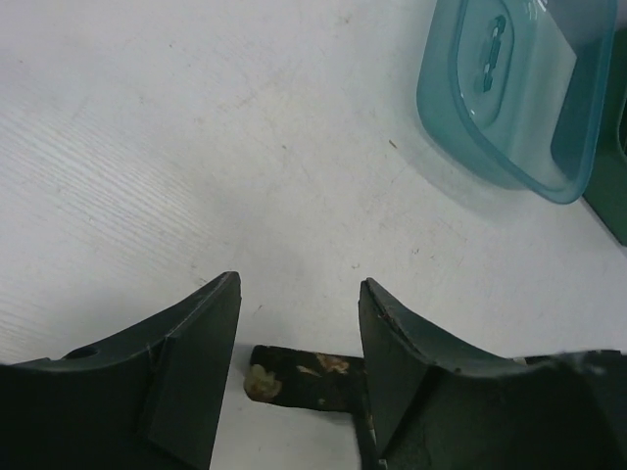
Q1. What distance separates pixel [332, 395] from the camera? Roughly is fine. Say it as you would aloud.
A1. Twenty-six centimetres

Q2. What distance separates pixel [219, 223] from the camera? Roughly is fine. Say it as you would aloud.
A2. Twenty-nine centimetres

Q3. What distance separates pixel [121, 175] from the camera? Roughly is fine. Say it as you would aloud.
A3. Twenty-six centimetres

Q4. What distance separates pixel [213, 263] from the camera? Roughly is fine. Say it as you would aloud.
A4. Twenty-nine centimetres

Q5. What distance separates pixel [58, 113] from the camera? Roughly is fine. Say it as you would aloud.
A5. Twenty-four centimetres

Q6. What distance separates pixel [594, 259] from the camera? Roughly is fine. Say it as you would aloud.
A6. Sixty centimetres

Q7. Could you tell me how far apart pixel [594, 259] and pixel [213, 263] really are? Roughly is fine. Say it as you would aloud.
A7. Sixty centimetres

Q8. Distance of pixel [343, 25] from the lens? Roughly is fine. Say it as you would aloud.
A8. Thirty-six centimetres

